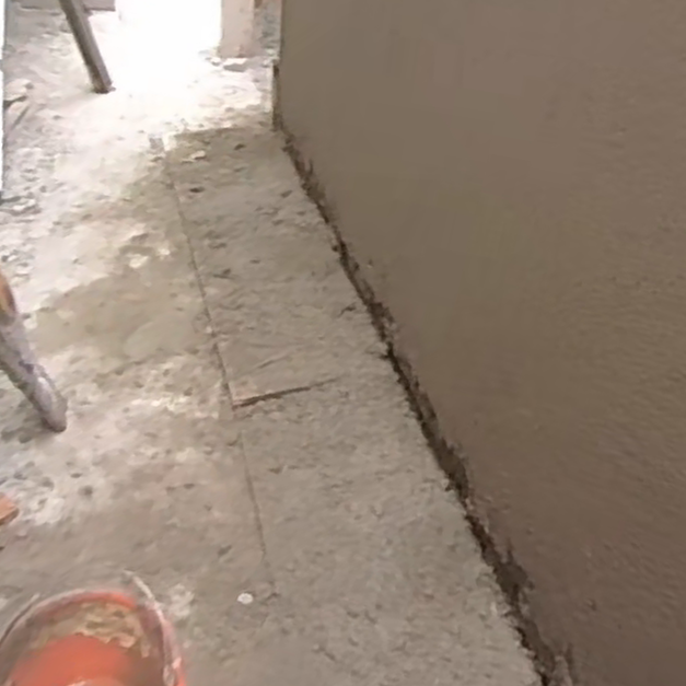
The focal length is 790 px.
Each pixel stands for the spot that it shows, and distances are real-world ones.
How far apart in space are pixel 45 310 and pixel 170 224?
1.247ft

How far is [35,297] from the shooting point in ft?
5.42

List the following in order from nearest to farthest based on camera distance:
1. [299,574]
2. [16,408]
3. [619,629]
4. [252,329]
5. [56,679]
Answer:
[619,629], [56,679], [299,574], [16,408], [252,329]

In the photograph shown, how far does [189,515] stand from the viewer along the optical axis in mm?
1269

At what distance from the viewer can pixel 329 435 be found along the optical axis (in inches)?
54.02

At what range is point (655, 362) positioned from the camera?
0.78 meters

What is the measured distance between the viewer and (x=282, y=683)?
1070 millimetres

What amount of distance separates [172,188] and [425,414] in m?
0.99

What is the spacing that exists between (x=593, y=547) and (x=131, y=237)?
4.244 ft

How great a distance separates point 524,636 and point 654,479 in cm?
39.1

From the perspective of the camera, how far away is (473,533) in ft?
3.96

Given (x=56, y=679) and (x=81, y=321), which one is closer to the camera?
(x=56, y=679)

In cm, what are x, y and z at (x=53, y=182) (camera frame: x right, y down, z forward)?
(-73.4, -41.0, 197.6)

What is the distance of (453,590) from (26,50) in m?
2.28

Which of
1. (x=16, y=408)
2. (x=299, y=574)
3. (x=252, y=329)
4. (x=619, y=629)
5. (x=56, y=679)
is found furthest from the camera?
(x=252, y=329)

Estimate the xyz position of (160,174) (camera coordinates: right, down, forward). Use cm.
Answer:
(-48.6, -45.1, 207.0)

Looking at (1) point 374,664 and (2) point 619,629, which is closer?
(2) point 619,629

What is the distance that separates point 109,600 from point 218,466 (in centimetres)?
35.1

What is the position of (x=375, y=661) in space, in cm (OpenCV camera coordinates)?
(4.3, 40.5, 108.6)

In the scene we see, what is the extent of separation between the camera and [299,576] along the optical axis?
1181 mm

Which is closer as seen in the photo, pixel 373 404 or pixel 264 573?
pixel 264 573

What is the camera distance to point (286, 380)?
4.826 feet

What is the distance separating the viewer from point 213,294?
1676 mm
